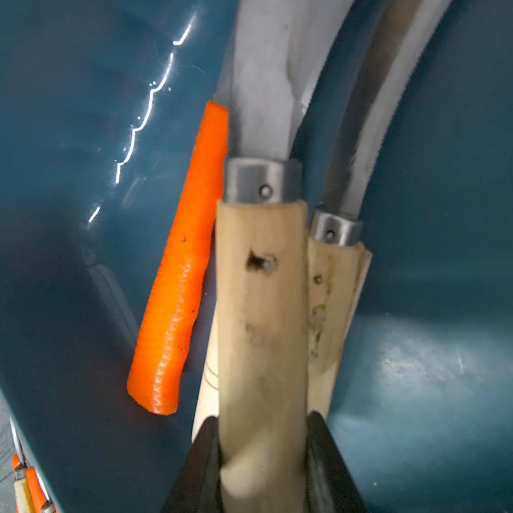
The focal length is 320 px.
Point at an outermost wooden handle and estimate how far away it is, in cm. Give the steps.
Location: (263, 301)
Endpoints: (218, 368), (307, 368)
Size in pixels = 307 - 218 = 89 px
Physical size ~ 2.0 cm
Distance = focal length * physical size / size in pixels = 320 * 2.0 / 89 = 7.2 cm
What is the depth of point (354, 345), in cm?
12.4
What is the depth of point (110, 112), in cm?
14.2
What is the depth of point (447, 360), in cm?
10.8
